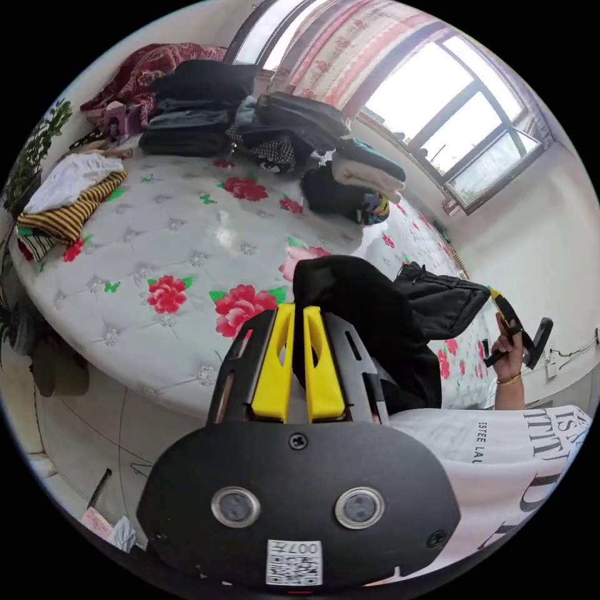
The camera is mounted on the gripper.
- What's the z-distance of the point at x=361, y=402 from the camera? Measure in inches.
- It's 2.4 in away.
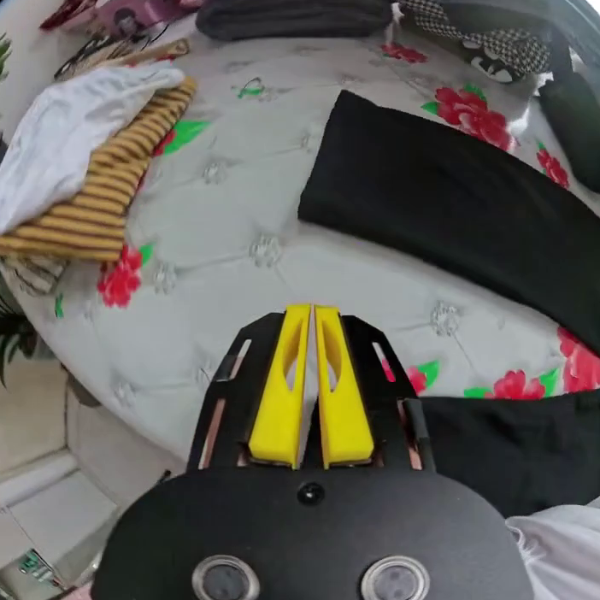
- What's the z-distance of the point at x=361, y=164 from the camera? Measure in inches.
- It's 8.8 in away.
